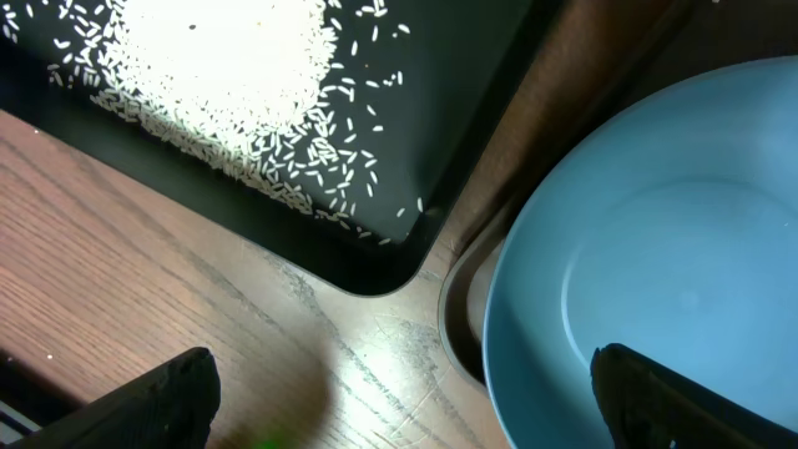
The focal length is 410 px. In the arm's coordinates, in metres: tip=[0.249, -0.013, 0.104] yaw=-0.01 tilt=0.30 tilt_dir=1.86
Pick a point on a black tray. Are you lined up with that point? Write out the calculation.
Black tray: at (464, 56)
Spot straight below the gripper: (417, 271)
Error right in the picture ≈ 0.018 m
Error up in the picture ≈ 0.093 m
Picture right, in the arm's axes = (cos(yaw), sin(yaw)) = (cos(-0.01), sin(-0.01)) = (1.000, -0.010)
Picture up, in the arm's axes = (-sin(yaw), cos(yaw)) = (0.010, 1.000)
Move = error right * picture right + error up * picture up = 0.018 * (1.000, -0.010) + 0.093 * (0.010, 1.000) = (0.019, 0.093) m
New position = tip + move = (0.249, -0.013) + (0.019, 0.093) = (0.268, 0.080) m
Distance to move = sqrt(0.019^2 + 0.093^2) = 0.095 m
Lined up (within 0.02 m)? 0.095 >= 0.02, so no
